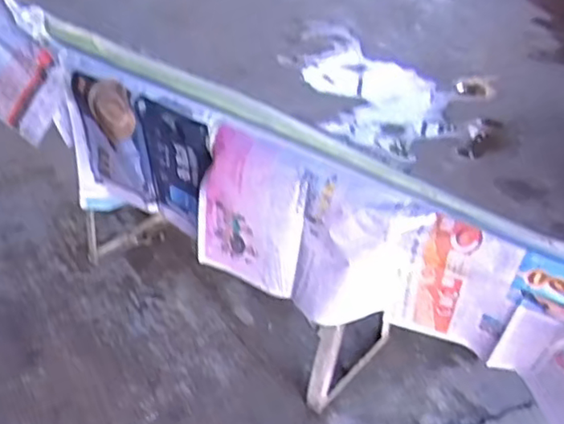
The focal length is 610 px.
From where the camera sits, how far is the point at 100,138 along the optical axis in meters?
1.731

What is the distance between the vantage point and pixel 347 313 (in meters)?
1.462

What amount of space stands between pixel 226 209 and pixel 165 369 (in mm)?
578

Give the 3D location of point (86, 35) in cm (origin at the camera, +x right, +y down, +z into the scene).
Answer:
(-53.7, -46.3, 175.0)

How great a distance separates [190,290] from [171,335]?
0.745ft

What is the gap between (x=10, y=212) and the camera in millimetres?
2402

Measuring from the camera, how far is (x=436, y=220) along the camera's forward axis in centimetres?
122.4

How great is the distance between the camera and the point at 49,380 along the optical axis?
5.484ft

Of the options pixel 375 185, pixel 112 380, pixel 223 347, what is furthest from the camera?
pixel 223 347

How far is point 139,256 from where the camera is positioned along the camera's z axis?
2.166 m

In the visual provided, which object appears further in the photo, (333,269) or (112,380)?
(112,380)

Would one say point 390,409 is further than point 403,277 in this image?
Yes

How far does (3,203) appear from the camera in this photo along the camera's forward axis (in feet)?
8.110

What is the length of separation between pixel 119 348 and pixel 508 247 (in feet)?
3.812

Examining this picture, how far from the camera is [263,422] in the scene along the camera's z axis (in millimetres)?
1631

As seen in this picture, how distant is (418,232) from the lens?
1.234 m

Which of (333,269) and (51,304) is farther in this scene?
(51,304)

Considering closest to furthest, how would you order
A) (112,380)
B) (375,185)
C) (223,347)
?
1. (375,185)
2. (112,380)
3. (223,347)

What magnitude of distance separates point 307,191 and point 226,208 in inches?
9.45

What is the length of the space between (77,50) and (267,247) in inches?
29.59

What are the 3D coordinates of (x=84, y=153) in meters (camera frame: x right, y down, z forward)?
(-0.578, -0.163, 1.808)

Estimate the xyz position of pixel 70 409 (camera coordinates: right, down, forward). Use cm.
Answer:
(-59.3, 54.3, 159.2)

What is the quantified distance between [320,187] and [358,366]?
672mm
